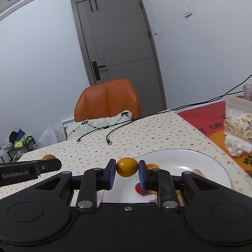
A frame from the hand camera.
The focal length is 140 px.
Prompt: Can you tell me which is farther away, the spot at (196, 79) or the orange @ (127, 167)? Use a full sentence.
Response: For the spot at (196, 79) versus the orange @ (127, 167), the deeper object is the spot at (196, 79).

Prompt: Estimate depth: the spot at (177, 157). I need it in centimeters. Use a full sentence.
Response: From where the picture was taken, the spot at (177, 157) is about 27.7 centimeters away.

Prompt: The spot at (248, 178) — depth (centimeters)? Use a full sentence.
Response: The depth of the spot at (248, 178) is 18.5 centimeters.

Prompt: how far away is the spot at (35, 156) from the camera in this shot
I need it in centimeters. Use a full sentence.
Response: The depth of the spot at (35, 156) is 51.0 centimeters.

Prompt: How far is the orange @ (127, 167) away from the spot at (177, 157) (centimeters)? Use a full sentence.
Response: Going straight from the orange @ (127, 167) to the spot at (177, 157) covers 18.4 centimeters.

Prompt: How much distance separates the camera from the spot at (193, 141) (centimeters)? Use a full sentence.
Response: Looking through the camera, the spot at (193, 141) is about 36.0 centimeters away.

